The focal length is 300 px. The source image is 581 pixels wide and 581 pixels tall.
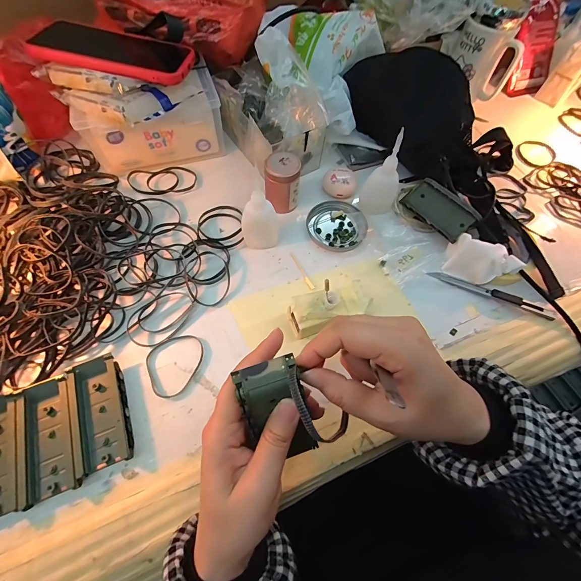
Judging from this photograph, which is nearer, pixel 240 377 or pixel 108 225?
pixel 240 377

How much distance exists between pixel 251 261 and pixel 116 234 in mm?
173

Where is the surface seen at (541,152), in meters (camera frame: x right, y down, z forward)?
(0.424, -0.233, 0.506)

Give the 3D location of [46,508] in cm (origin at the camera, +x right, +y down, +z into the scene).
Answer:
(-20.5, 18.3, 25.2)

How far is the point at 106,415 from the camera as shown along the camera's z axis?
28.3cm

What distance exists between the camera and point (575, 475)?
0.750 feet

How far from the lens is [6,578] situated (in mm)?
229

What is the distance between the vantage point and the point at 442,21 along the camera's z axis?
42.6cm

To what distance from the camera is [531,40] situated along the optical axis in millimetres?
548

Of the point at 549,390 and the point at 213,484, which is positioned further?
the point at 549,390

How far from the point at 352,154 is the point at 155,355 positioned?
0.400 metres

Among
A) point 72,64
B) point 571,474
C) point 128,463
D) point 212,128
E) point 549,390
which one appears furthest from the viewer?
point 549,390

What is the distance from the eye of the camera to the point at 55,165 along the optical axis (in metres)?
0.420

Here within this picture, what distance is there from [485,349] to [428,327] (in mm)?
62

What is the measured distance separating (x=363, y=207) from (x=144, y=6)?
388mm

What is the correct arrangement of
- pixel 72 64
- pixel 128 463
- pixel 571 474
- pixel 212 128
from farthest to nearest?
pixel 212 128
pixel 72 64
pixel 128 463
pixel 571 474

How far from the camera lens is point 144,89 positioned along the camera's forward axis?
1.128 ft

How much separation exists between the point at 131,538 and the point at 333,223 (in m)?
0.383

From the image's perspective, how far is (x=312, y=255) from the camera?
381 millimetres

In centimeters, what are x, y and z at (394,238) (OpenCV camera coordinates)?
(13.6, -6.8, 39.4)

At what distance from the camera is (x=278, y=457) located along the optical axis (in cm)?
19.2

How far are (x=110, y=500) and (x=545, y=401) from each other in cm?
73.7

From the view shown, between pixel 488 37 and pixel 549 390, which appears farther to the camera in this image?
pixel 549 390
